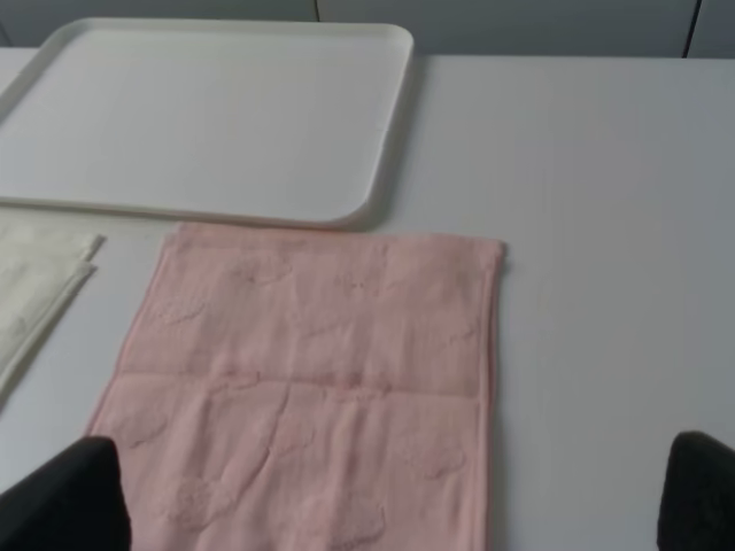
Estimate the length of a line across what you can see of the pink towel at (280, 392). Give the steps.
Actual span ≈ 23.2 cm
Endpoints: (109, 384), (488, 402)
Apparent span = √((488 − 109)² + (402 − 384)²) = 379 px
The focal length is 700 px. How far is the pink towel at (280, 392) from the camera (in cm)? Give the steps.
Distance = focal length × actual span ÷ apparent span = 700 × 23.2 ÷ 379 = 42.8 cm
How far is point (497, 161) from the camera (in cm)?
53.8
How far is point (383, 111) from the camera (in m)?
0.587
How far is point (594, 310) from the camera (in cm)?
43.9
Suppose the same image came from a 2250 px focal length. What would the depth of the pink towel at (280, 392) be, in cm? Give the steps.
Distance = focal length × actual span ÷ apparent span = 2250 × 23.2 ÷ 379 = 137.7 cm
